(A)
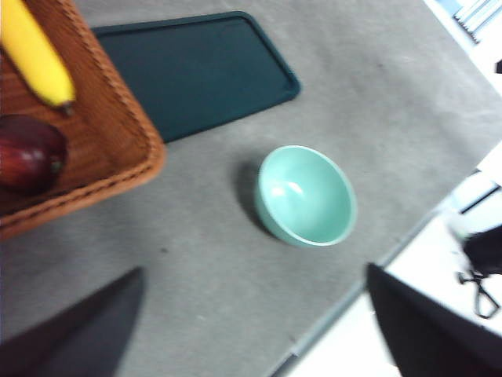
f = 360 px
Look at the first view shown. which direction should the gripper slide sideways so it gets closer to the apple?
left
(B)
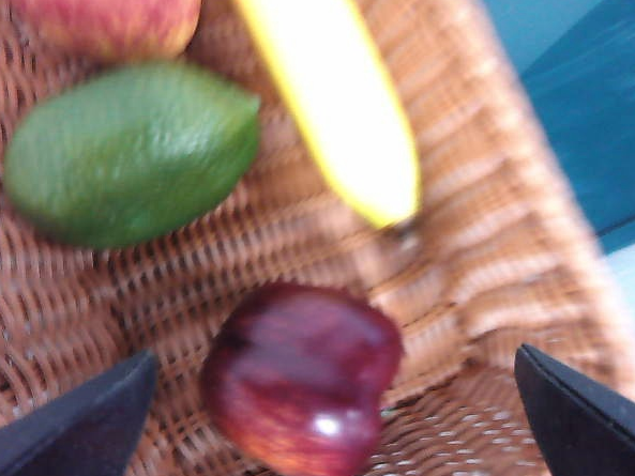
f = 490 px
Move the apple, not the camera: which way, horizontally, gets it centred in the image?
right
